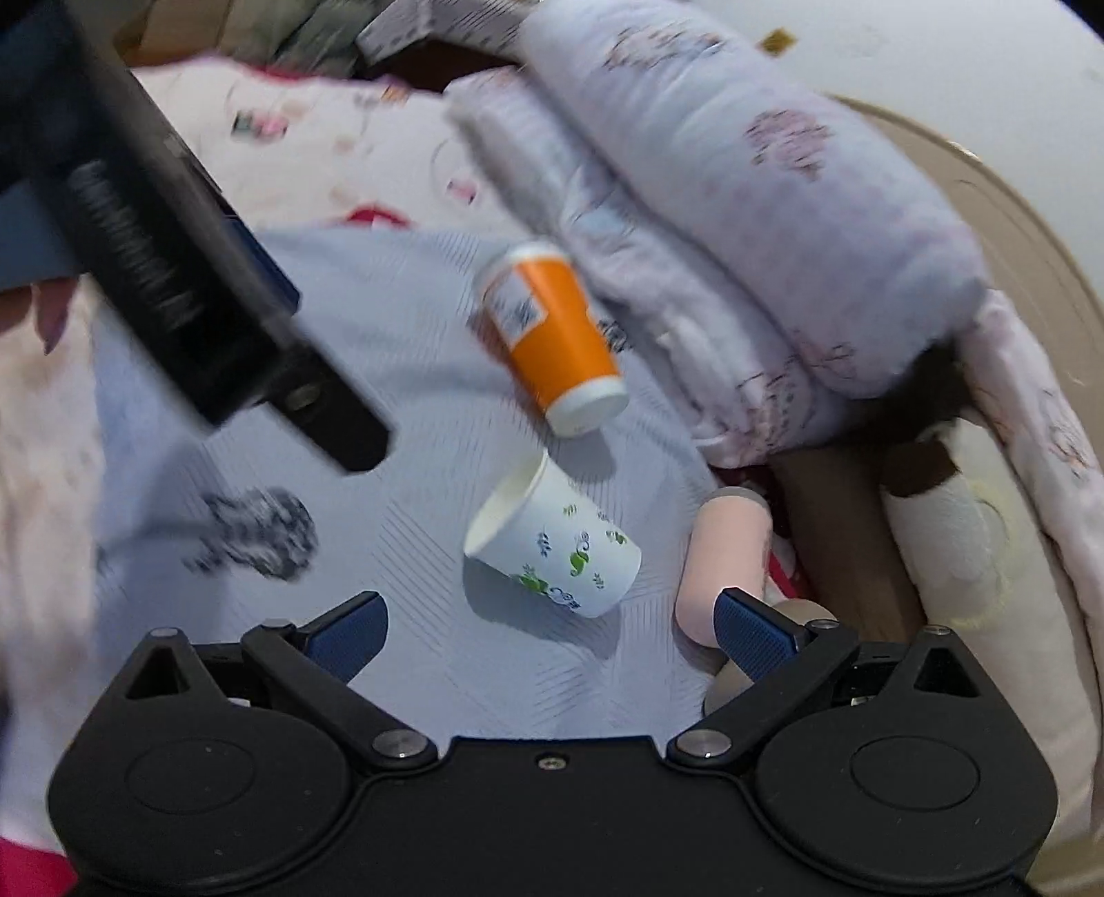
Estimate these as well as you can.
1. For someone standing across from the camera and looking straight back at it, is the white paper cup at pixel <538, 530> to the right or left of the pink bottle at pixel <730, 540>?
Right.
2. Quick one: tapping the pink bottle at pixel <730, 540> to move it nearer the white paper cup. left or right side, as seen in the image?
Right.
